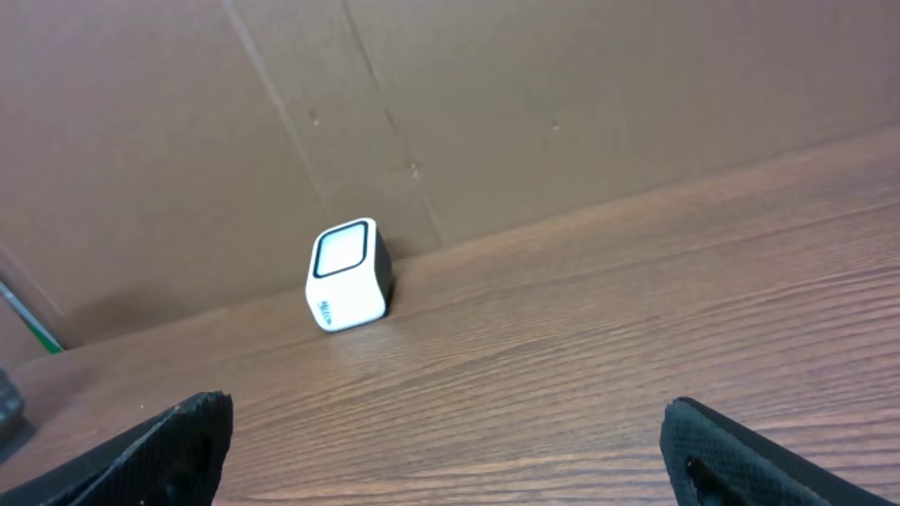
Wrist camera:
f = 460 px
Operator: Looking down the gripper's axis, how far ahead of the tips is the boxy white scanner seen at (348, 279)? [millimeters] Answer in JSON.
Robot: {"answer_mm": 389}
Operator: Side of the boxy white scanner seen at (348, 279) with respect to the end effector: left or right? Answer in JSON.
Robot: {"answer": "left"}
